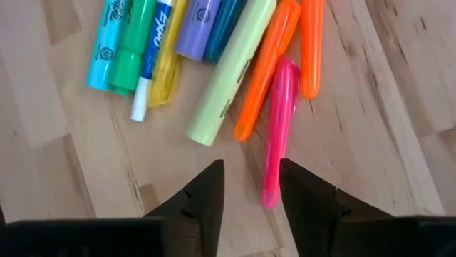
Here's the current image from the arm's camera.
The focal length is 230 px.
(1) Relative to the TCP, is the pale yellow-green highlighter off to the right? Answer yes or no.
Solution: No
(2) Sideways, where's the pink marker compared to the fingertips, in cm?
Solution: right by 1.6
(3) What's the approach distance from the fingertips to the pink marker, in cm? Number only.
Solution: 3.1
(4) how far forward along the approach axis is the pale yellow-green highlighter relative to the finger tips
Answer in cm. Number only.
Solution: 4.3
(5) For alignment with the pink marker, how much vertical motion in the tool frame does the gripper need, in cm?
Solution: up by 0.9
